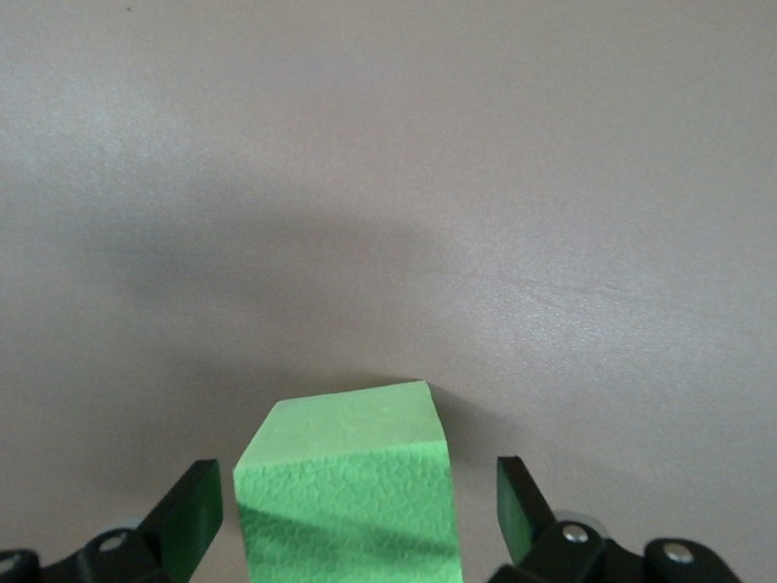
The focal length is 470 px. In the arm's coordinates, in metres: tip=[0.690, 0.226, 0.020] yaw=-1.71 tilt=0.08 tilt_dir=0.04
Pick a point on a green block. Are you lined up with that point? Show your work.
Green block: at (346, 493)
Spot straight below the gripper: (360, 464)
Gap right in the image ≈ -0.002 m
Gap up in the image ≈ 0.006 m (measured parallel to the ground, though from here the point appears below the landing spot)
Image right, in the arm's axes = (cos(yaw), sin(yaw)) = (cos(-1.71), sin(-1.71)) = (-0.139, -0.990)
Image up, in the arm's axes = (-sin(yaw), cos(yaw)) = (0.990, -0.139)
Move = gap right · image right + gap up · image up = -0.002 · (-0.139, -0.990) + 0.006 · (0.990, -0.139) = (0.006, 0.001) m
New position = tip + move = (0.690, 0.226) + (0.006, 0.001) = (0.696, 0.227) m
Length of the move = √(0.006² + 0.001²) = 0.006 m
Lined up (within 0.02 m)? 0.006 < 0.02, so yes
